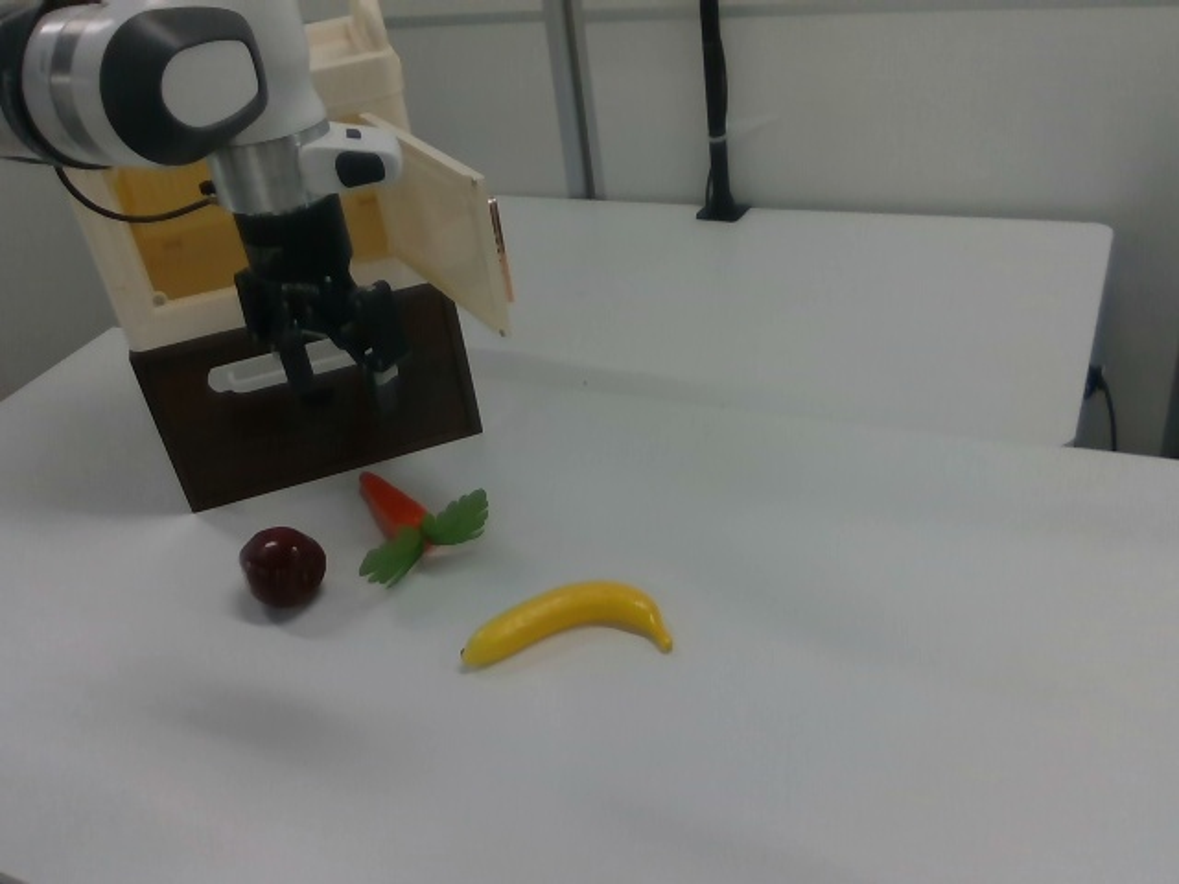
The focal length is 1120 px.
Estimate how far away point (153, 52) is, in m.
0.64
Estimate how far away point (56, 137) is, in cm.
67.3
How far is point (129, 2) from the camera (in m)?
0.65
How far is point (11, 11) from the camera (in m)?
0.70
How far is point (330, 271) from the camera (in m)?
0.80
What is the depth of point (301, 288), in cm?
82.5
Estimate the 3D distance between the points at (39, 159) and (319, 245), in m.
0.18
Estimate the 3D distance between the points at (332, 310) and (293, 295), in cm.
3.9
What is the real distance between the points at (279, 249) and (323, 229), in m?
0.03
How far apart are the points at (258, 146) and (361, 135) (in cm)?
7.9
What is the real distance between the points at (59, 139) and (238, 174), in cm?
11.2
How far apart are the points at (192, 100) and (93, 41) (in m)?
0.06
